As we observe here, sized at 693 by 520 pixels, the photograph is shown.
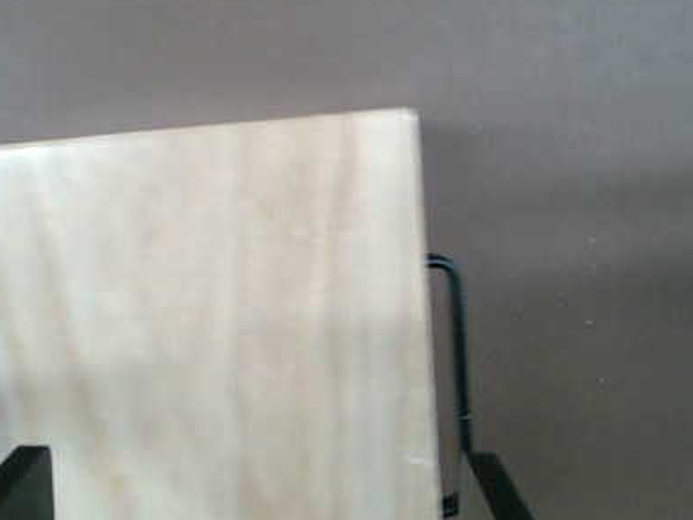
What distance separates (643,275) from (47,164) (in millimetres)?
493

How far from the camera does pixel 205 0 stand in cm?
52.2

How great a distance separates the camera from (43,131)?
1.711 ft

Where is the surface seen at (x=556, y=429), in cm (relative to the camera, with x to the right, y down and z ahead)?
(18.1, 14.6, 62.3)

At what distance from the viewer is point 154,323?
0.344m

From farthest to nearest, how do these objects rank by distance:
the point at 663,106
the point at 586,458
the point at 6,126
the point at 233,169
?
the point at 586,458, the point at 663,106, the point at 6,126, the point at 233,169

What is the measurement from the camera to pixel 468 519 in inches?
5.77

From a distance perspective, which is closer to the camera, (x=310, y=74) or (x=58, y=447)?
(x=58, y=447)

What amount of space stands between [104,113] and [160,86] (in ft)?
0.158

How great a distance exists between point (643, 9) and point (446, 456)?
406 mm

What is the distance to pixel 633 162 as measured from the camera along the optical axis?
1.942 ft

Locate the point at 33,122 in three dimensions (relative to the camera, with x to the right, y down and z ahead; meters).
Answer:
(-0.244, -0.107, 0.519)

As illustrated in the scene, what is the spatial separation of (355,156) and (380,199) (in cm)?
2.5

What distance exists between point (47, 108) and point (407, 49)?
287mm

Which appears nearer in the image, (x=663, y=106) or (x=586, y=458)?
(x=663, y=106)

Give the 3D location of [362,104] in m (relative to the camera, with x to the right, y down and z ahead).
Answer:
(0.012, -0.124, 0.552)

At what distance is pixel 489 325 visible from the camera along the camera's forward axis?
59.8 cm

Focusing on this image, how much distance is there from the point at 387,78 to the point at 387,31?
0.036m

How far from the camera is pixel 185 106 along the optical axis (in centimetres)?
53.3

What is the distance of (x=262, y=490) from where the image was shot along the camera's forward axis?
1.206 ft

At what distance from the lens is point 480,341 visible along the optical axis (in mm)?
599

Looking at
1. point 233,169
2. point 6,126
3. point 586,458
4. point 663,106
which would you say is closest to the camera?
point 233,169

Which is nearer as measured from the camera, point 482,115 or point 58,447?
point 58,447
